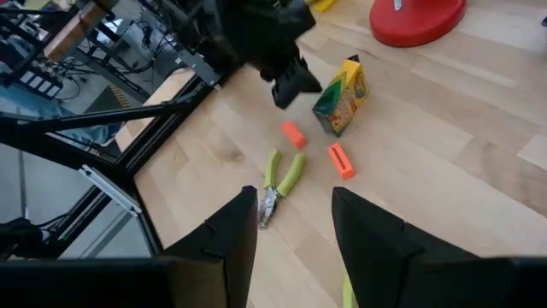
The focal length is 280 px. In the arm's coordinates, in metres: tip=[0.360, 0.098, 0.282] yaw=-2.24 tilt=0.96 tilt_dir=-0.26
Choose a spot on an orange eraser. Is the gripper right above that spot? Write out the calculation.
Orange eraser: pixel (340, 161)
Spot straight below the gripper: (398, 268)
Gap right in the picture ≈ -0.051 m
Gap up in the picture ≈ 0.151 m
Picture right, in the arm's axes = (cos(yaw), sin(yaw)) = (cos(-2.24), sin(-2.24)) = (-0.620, -0.784)
Picture up, in the arm's axes = (-sin(yaw), cos(yaw)) = (0.784, -0.620)
Move = gap right · picture right + gap up · picture up = -0.051 · (-0.620, -0.784) + 0.151 · (0.784, -0.620) = (0.150, -0.054) m
Goal = tip + move = (0.360, 0.098) + (0.150, -0.054) = (0.510, 0.044) m
Length of the move = √(0.150² + (-0.054)²) = 0.159 m
Lined up (within 0.02 m)? 0.159 ≥ 0.02, so no
